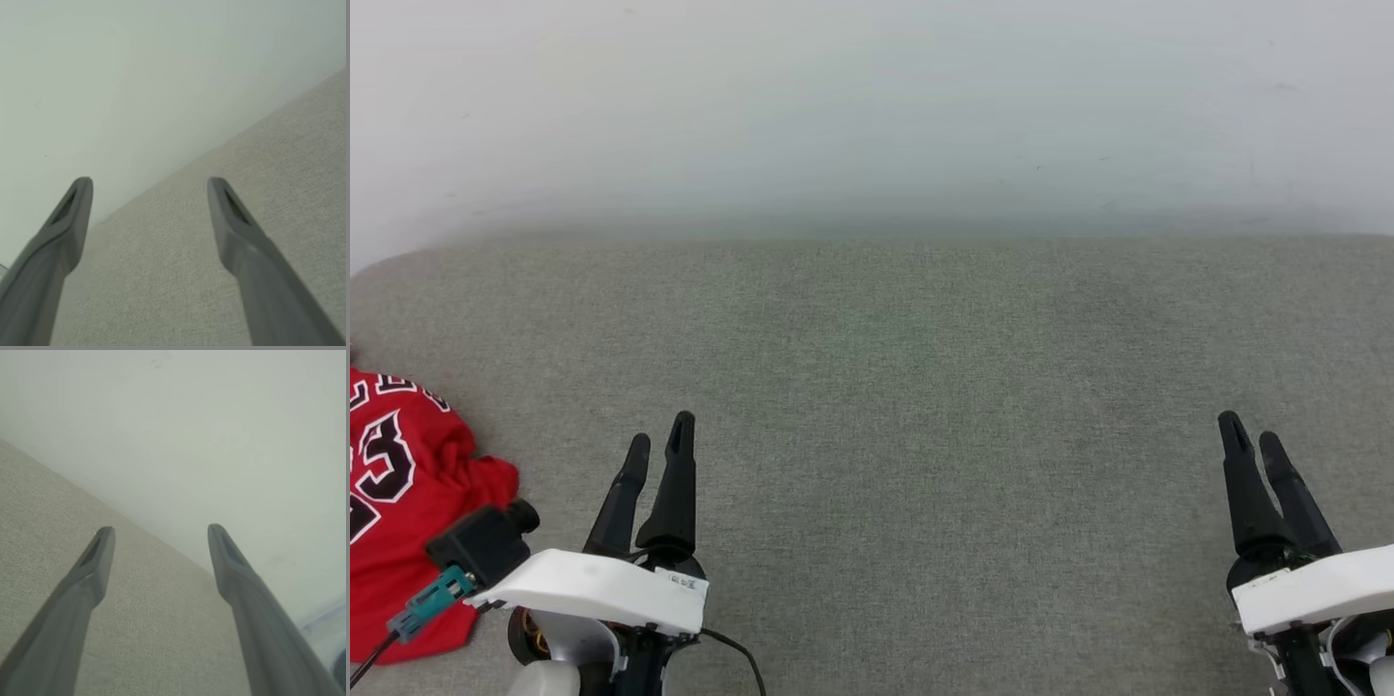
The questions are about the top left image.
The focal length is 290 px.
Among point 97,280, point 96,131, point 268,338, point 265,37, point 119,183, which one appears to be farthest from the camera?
point 119,183

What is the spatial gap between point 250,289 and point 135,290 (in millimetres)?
275

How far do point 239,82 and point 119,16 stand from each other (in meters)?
0.252

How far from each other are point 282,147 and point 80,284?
33.5 cm

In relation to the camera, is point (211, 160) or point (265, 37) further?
point (265, 37)

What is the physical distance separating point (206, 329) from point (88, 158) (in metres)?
0.533

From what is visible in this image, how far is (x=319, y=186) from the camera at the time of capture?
25.9cm

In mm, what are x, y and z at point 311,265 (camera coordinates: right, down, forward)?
(99, 66, 216)

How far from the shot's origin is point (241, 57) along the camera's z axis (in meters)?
0.533

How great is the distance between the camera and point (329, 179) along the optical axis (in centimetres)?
25.8

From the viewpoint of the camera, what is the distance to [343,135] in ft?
0.932

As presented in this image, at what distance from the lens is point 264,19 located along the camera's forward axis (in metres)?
0.496

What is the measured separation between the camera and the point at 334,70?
0.535 m

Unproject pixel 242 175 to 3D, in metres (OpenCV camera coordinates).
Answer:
(0.080, 0.003, 0.344)

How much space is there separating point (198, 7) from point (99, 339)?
0.516 metres

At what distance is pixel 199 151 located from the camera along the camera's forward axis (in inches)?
25.54

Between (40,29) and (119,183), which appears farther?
(119,183)

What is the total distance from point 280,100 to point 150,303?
1.494 feet

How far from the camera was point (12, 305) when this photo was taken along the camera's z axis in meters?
0.059

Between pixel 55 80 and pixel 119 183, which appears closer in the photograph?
pixel 55 80

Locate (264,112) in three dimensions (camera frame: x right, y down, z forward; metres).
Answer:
(0.180, -0.121, 0.588)

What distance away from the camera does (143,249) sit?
0.369 m

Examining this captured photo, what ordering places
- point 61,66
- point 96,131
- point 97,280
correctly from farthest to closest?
point 96,131 > point 61,66 > point 97,280
